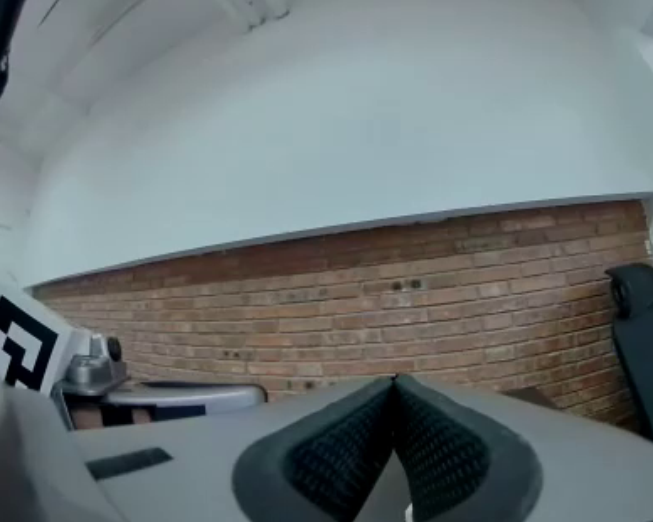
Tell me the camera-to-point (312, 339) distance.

1.012 meters.

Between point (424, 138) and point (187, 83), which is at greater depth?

Point (187, 83).

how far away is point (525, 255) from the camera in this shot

0.748 meters.

